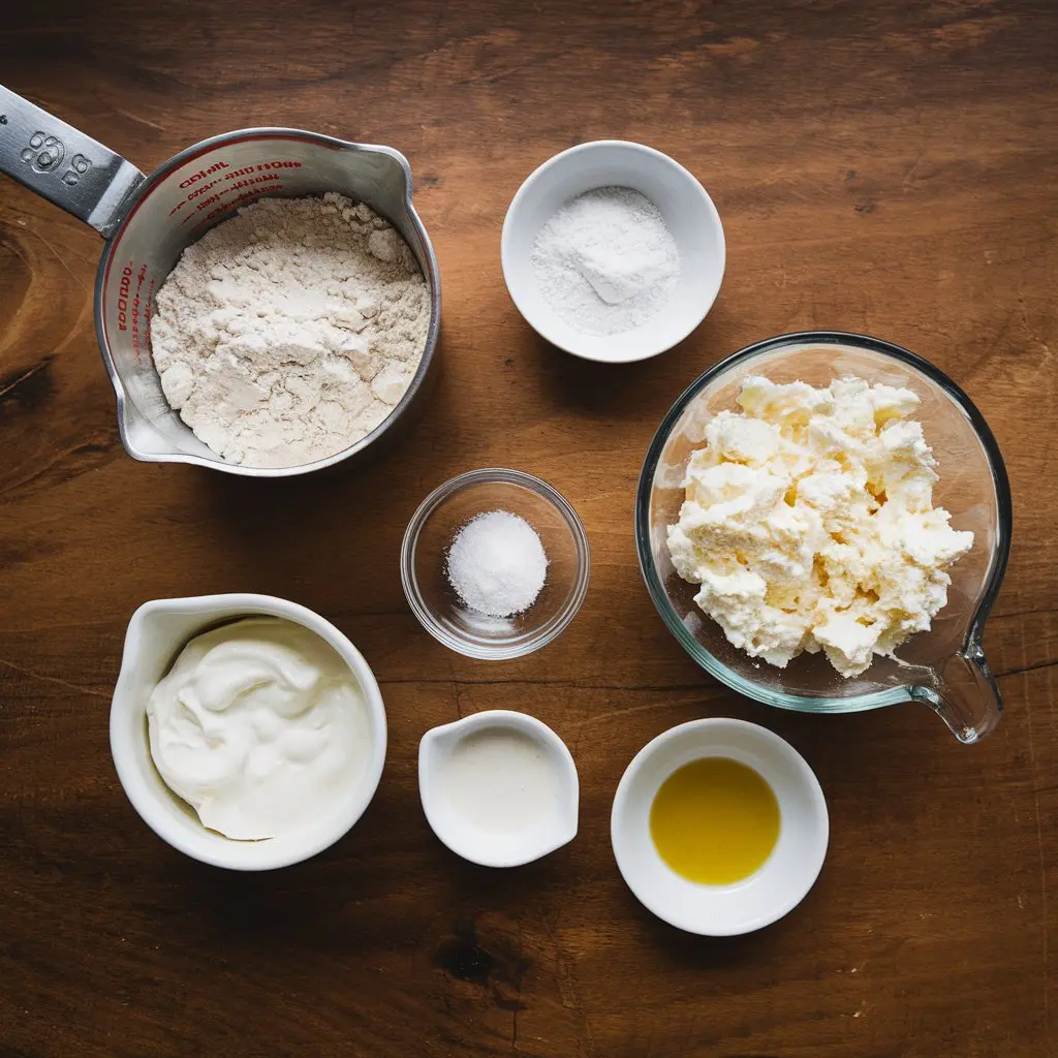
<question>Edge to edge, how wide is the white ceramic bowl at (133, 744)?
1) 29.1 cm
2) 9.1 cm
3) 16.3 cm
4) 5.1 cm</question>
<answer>2) 9.1 cm</answer>
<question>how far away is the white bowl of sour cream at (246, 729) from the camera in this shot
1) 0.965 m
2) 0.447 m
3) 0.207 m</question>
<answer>2) 0.447 m</answer>
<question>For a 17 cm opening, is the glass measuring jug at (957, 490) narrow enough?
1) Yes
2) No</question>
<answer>1) Yes</answer>
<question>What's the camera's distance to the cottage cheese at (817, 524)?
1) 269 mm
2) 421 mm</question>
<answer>2) 421 mm</answer>
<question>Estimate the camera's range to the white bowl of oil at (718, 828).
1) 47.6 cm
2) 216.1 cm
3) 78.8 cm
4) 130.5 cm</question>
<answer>1) 47.6 cm</answer>
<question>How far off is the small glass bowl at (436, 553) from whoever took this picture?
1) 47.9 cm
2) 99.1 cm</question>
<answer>1) 47.9 cm</answer>
